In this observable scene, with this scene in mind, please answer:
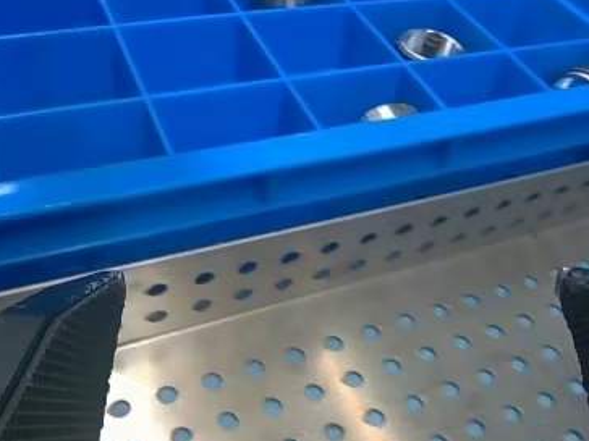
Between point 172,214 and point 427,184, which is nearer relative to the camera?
point 172,214

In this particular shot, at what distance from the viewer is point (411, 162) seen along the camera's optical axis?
23.9 cm

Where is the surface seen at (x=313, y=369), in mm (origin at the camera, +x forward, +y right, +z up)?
(225, 6, -52)

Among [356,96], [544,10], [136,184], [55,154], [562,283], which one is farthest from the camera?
[544,10]

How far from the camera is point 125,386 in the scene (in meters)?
0.208

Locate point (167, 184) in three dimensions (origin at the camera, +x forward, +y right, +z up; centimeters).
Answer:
(18.8, -3.8, 1.1)

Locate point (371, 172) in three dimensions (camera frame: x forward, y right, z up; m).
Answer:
(0.233, 0.027, 0.018)

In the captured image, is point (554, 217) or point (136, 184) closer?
point (136, 184)

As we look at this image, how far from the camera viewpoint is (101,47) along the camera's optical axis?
0.272 meters

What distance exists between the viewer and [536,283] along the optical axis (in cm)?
26.9

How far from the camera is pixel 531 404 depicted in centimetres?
23.0

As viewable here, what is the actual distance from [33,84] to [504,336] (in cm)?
21.9

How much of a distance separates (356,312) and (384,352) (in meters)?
0.019

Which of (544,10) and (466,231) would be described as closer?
(466,231)

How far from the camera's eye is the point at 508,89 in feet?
1.031

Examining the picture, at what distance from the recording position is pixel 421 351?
0.239 meters

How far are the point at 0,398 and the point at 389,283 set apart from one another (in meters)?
0.205

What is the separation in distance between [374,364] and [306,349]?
2.5 centimetres

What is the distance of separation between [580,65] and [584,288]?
275 millimetres

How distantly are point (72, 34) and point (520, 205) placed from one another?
0.651 feet

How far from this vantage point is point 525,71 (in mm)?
302

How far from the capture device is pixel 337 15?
0.319 metres

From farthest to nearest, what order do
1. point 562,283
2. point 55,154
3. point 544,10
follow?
point 544,10
point 55,154
point 562,283
